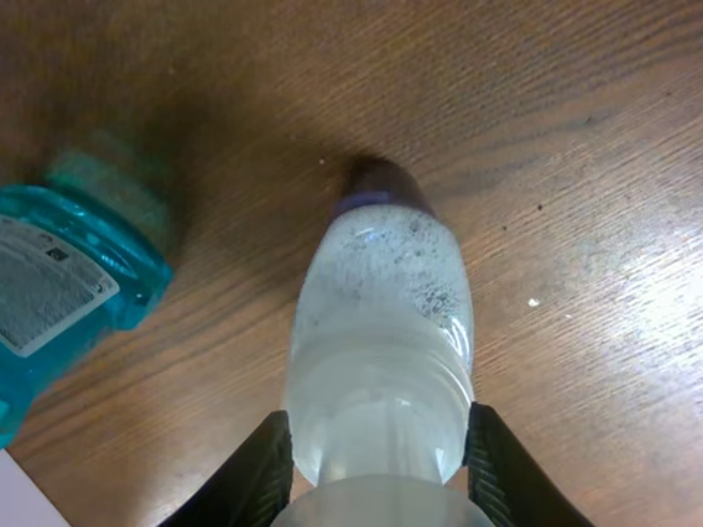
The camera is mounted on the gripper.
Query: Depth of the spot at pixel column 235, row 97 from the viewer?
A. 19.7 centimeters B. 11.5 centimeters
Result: A
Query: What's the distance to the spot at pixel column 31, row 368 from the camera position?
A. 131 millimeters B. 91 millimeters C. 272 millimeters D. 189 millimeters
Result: A
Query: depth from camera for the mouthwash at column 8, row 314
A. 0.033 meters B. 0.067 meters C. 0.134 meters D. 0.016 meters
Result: C
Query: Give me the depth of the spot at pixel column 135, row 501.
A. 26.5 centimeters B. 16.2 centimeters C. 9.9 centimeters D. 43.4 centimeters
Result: A
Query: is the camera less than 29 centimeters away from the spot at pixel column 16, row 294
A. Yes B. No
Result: A
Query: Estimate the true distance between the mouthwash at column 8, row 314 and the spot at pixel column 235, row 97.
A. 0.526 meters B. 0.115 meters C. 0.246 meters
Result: B
